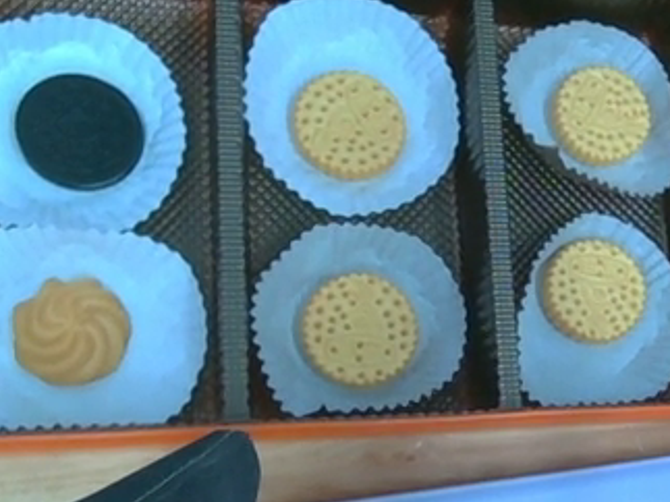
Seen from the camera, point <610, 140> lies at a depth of 0.408 metres.
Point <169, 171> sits 0.380 metres from the camera.
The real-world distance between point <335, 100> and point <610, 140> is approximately 0.127 metres.
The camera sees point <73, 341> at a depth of 0.359 metres.
